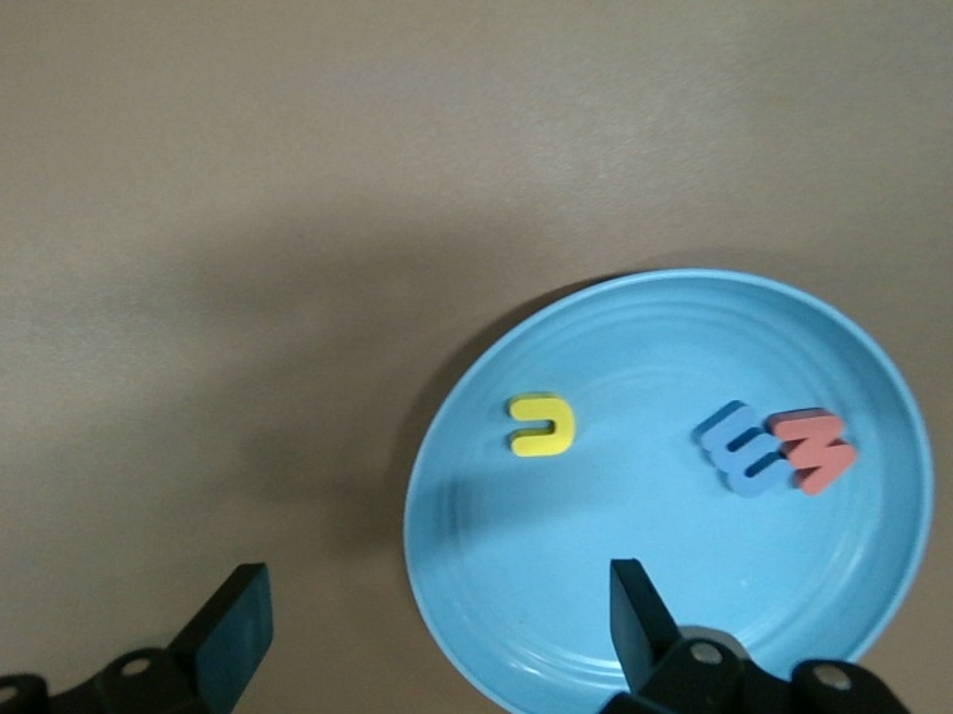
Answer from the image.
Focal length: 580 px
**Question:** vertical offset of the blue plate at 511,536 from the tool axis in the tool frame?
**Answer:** 2.2 cm down

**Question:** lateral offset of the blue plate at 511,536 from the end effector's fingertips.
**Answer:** 2.5 cm right

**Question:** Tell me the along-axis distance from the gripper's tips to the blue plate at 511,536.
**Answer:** approximately 7.1 cm

